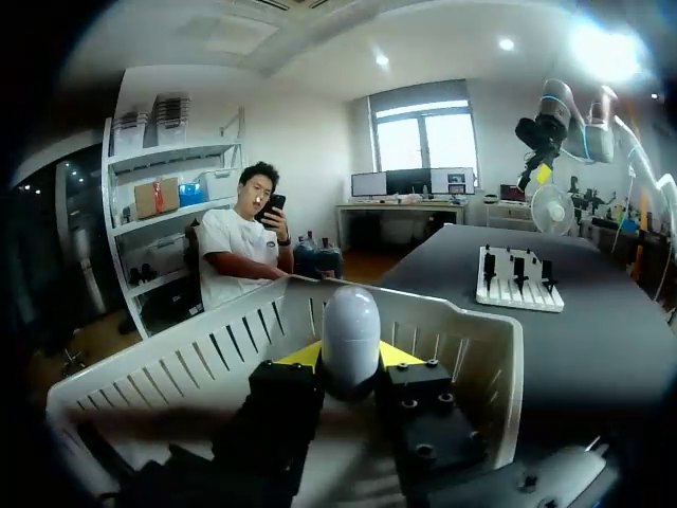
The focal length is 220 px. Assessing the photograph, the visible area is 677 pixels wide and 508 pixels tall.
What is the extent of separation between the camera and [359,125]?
10.399 feet

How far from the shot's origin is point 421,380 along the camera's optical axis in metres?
0.08

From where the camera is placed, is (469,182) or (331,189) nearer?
(469,182)

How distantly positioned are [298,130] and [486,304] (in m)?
2.84

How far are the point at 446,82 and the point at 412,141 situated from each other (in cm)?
113.2

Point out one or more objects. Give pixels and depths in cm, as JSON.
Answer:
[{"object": "case", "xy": [349, 337], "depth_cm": 9.1}]

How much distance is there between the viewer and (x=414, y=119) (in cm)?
274.8

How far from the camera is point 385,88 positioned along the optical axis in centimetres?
257.2

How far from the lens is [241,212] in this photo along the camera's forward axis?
3.236ft

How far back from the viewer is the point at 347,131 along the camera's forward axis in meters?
3.09

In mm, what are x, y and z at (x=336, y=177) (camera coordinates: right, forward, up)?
(-167, 3044, 1168)

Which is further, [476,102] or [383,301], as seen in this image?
[476,102]

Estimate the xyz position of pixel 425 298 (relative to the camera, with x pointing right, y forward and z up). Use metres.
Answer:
(0.060, 0.165, -0.031)

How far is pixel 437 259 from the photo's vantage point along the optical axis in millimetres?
490

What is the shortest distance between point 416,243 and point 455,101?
2.23m

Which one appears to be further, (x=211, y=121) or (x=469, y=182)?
(x=469, y=182)

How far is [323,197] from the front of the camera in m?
2.88

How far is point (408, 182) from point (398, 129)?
102.1 cm
